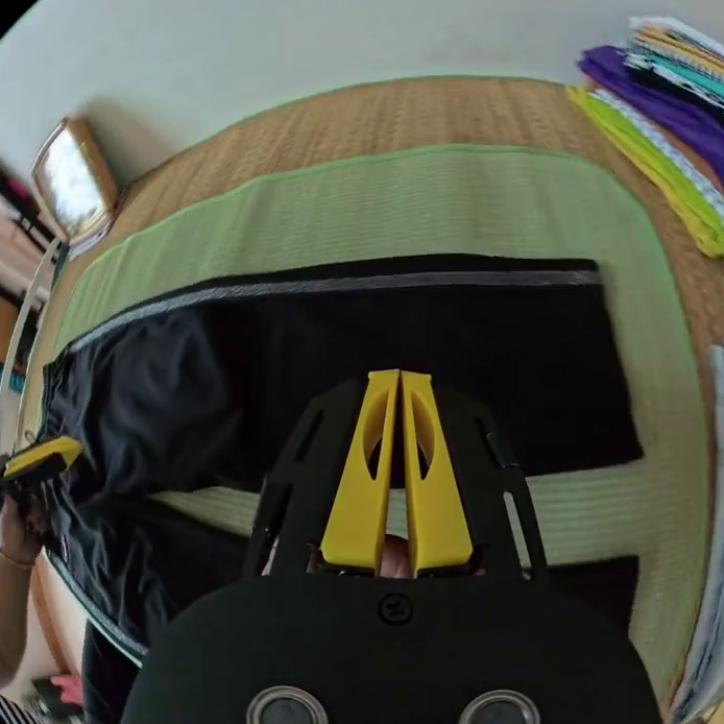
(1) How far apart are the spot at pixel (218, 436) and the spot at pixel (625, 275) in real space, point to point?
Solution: 39.9 cm.
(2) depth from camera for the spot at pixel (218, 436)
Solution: 24.5 cm.
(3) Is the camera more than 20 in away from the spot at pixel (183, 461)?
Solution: No.
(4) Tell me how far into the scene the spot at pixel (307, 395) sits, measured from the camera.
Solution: 23.5 cm.
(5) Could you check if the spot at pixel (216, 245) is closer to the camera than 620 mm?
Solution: Yes.
